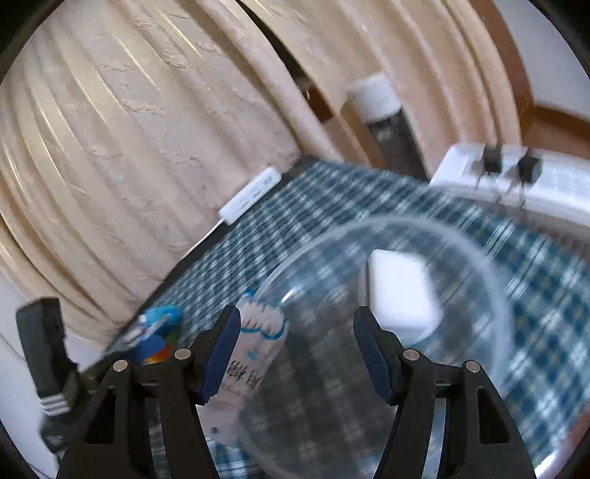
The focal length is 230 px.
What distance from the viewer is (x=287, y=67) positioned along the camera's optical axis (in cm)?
44.2

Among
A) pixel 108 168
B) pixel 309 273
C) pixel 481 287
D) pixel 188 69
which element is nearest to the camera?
pixel 481 287

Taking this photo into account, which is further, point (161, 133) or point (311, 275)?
point (161, 133)

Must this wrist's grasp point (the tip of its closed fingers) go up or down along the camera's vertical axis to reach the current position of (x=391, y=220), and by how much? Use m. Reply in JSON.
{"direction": "up", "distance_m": 0.063}

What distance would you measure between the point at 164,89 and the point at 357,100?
18.85 inches

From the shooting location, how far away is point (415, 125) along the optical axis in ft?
1.60

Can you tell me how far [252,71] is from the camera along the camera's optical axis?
43.6 centimetres

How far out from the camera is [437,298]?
0.15 metres

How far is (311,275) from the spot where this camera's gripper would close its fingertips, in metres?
0.12

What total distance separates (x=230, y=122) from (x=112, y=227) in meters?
0.45

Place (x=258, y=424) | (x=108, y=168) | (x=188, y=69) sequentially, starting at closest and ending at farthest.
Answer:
(x=258, y=424) < (x=188, y=69) < (x=108, y=168)

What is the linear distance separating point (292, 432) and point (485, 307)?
0.557 feet

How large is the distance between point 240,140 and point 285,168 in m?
0.15

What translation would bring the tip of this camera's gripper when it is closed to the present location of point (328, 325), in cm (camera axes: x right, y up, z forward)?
(2.8, -3.2, 6.5)

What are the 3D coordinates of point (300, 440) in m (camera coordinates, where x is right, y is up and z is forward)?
(0.004, -0.145, 0.127)

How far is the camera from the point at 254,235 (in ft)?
1.41

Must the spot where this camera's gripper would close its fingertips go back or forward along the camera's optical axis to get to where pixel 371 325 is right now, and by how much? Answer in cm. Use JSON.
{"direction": "back", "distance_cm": 3.8}

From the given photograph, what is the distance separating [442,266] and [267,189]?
0.49 m

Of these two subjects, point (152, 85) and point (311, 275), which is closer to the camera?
point (311, 275)

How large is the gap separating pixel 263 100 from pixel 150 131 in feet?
0.99

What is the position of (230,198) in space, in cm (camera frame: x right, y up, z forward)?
(-17.8, 14.1, 59.3)

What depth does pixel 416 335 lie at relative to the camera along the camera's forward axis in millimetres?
127

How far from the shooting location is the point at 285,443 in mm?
130

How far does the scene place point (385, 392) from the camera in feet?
0.21

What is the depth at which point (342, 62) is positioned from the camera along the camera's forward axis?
453mm

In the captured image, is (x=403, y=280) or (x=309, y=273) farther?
(x=309, y=273)

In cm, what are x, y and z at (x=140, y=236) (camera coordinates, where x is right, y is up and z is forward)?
(-44.7, 3.9, 54.3)
